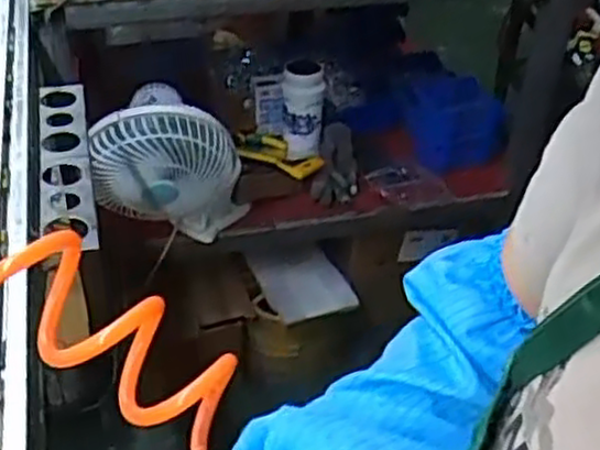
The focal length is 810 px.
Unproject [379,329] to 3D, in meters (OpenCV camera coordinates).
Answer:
(0.146, 0.193, 1.504)

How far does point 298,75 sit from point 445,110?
261mm

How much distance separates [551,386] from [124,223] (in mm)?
927

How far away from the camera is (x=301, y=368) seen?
4.714 ft

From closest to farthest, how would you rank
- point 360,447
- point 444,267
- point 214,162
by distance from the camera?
point 360,447 → point 444,267 → point 214,162

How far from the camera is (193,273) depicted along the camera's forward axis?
127.9 cm

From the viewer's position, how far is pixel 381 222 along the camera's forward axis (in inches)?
52.47

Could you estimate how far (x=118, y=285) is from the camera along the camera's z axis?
120.8cm

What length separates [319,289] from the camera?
1341mm

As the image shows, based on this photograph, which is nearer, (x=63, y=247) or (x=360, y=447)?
(x=360, y=447)

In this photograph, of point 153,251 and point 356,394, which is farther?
point 153,251

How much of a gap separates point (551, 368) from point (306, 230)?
102.1 cm

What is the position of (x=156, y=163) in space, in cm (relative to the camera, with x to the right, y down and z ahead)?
(-18.5, -7.9, 103.6)

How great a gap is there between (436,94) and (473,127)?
10.3 centimetres

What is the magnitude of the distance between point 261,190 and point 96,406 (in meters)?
0.434

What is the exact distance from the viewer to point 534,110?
1264 mm

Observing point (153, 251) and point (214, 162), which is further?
point (153, 251)

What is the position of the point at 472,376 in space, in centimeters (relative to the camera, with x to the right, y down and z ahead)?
(7.9, 6.9, 37.3)

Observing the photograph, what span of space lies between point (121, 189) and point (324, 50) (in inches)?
28.05

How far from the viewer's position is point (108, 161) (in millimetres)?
1024

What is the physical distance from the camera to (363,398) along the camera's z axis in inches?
14.64

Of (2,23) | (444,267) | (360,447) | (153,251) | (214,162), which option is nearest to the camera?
(360,447)

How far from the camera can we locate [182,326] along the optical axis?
1.298m
